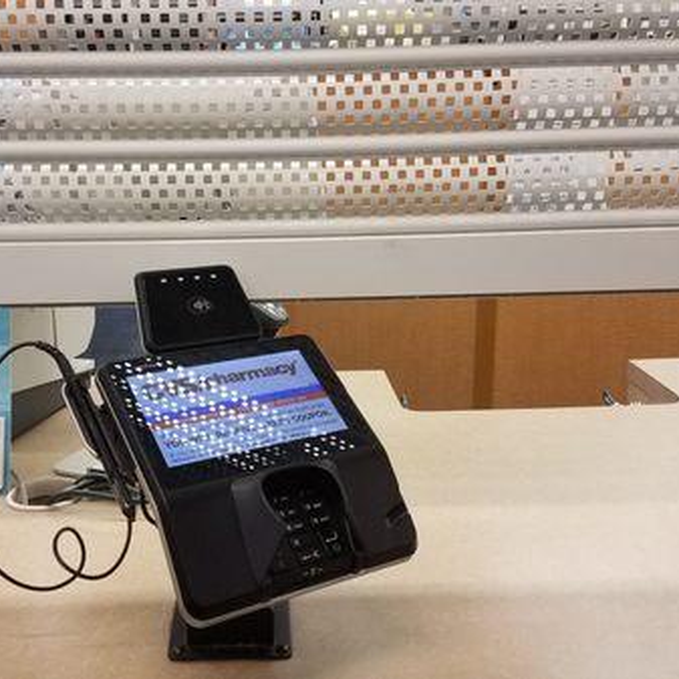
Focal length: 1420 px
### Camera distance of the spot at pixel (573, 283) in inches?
39.7in

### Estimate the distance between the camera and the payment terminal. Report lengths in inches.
38.9in

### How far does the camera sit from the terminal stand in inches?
46.6in

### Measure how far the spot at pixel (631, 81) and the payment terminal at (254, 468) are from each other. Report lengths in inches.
14.6in

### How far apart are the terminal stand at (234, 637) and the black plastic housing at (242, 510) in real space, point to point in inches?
9.9in

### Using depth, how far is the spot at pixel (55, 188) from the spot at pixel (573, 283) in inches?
14.6in

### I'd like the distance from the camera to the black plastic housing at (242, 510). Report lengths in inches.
38.2in

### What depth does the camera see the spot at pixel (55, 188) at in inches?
38.5in

